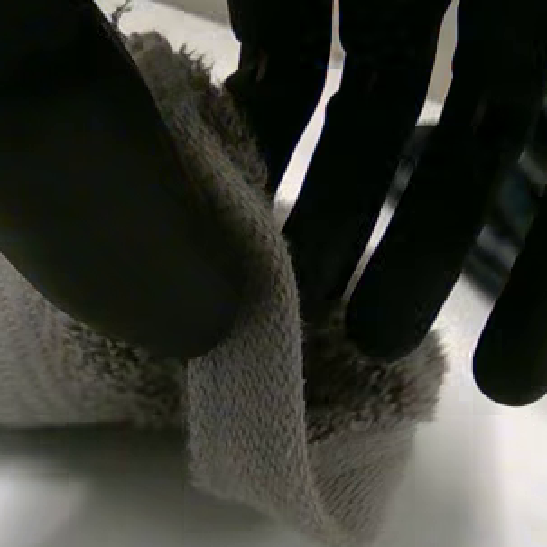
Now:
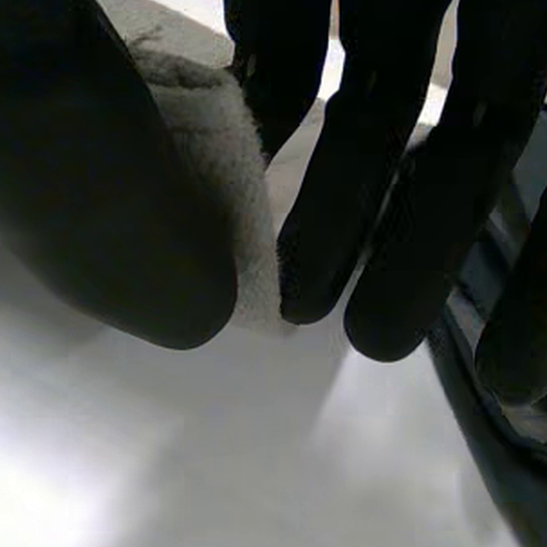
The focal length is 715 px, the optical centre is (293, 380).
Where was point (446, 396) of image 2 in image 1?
hidden
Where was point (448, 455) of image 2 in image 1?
out of view
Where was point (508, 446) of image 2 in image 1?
out of view
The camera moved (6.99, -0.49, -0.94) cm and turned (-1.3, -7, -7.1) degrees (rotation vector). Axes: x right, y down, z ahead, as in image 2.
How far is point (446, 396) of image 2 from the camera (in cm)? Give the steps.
Match in image 1: hidden, so can't triangulate
Depth by eye: about 26.0 cm
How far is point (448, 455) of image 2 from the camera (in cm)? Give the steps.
Match in image 1: out of view, so can't triangulate
Depth by eye: about 23.6 cm
